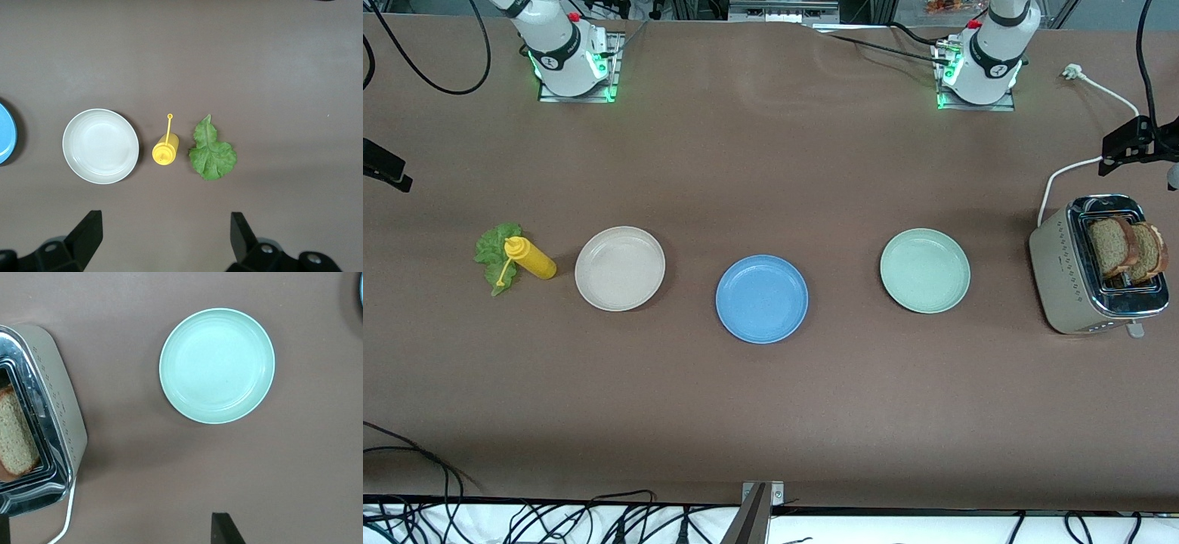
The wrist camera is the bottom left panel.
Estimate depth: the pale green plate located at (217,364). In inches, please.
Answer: Somewhere near 23.5 inches.
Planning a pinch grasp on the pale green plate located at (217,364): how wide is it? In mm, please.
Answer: Maybe 200 millimeters.
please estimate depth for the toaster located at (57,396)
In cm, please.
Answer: Maybe 47.2 centimeters.
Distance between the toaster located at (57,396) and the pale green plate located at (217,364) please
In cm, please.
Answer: About 28.7 centimeters apart.
